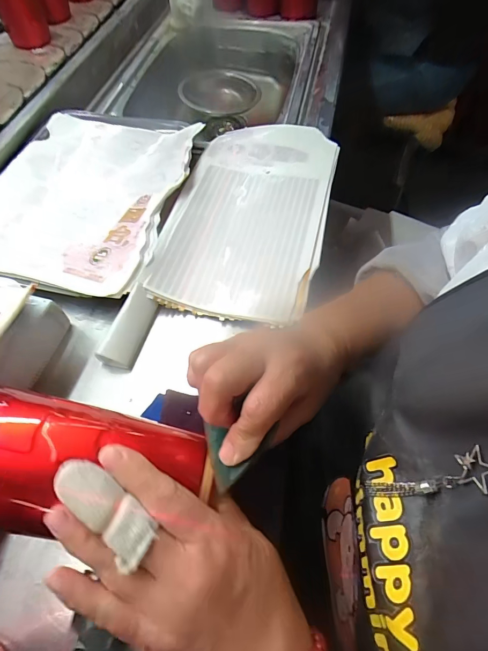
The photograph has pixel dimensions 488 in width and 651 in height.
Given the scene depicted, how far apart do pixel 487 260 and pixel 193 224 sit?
331mm

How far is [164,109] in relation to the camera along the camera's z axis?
75.6 cm

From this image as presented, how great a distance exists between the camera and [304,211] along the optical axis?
470 mm

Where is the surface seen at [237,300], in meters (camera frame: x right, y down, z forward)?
(-0.007, -0.029, 0.405)

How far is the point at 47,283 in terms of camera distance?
40.6 cm

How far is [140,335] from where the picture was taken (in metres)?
0.39

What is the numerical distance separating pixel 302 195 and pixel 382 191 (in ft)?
3.14

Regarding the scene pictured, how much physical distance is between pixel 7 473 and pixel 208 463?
12.1cm

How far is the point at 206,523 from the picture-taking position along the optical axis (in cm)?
19.4

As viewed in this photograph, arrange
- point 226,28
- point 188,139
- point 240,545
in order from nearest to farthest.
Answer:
point 240,545 → point 188,139 → point 226,28

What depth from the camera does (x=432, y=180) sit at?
4.463 ft

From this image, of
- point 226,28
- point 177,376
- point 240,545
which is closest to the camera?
point 240,545

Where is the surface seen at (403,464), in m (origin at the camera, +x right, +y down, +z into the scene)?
(0.095, 0.083, 0.215)

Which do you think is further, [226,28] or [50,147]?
[226,28]

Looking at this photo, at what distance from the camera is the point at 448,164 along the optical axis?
1348 mm

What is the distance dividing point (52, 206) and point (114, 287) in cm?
21.3

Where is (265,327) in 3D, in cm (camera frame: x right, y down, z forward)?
(2.4, 0.3, 39.1)

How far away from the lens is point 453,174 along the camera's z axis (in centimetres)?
139.9

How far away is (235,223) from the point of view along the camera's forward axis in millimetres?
466

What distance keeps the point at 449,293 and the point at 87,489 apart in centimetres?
25.7

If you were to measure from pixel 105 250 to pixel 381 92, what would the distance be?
38.91 inches

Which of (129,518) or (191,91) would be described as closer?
(129,518)

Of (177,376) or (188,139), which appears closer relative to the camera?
(177,376)
